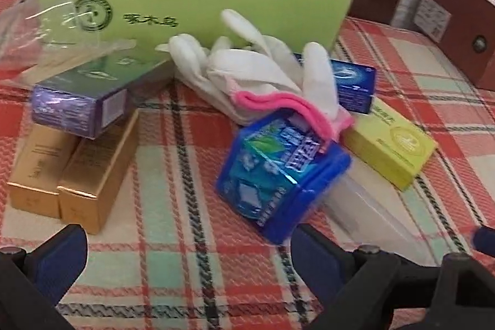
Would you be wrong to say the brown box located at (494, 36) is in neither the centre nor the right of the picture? Yes
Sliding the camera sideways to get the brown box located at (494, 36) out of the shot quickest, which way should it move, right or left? Left
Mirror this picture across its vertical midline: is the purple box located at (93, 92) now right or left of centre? Right
